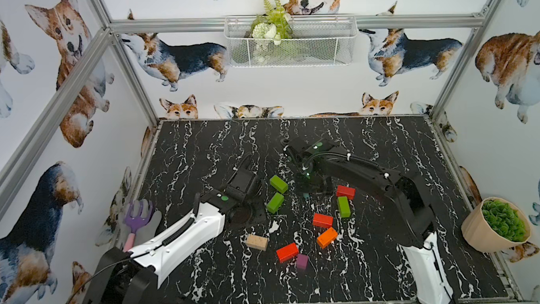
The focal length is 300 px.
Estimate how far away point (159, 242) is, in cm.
48.2
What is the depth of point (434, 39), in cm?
102.2
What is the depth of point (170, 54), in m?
1.05
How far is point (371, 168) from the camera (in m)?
0.61
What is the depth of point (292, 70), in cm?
112.3
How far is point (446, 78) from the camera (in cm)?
114.5
